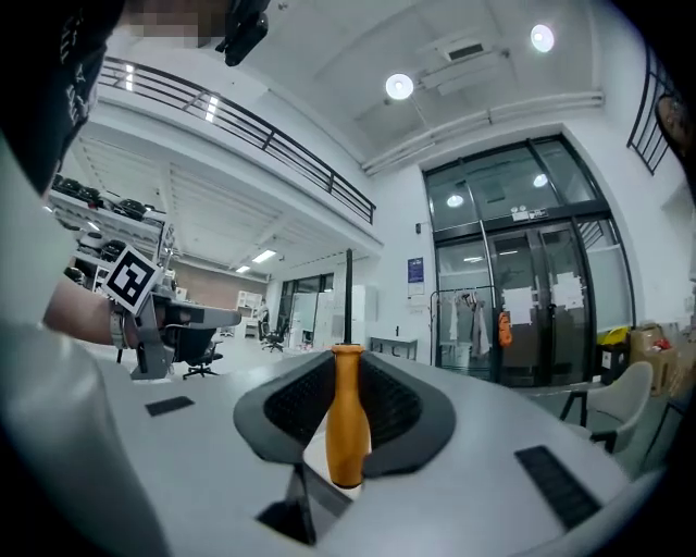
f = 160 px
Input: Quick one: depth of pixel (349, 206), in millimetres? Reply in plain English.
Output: The range from the camera to pixel (349, 206) is 3206 mm.
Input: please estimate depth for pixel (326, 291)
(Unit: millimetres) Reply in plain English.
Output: The camera sees pixel (326, 291) at a depth of 4819 mm.
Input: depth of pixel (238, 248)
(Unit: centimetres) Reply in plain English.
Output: Pixel (238, 248) is at a depth of 409.0 cm.
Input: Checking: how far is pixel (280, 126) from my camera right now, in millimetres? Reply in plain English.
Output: Pixel (280, 126) lies at roughly 2289 mm from the camera.
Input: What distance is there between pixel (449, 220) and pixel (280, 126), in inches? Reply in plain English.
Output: From pixel (449, 220) to pixel (280, 126) it is 144.3 in.
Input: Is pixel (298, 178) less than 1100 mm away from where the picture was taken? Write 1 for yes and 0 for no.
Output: 0
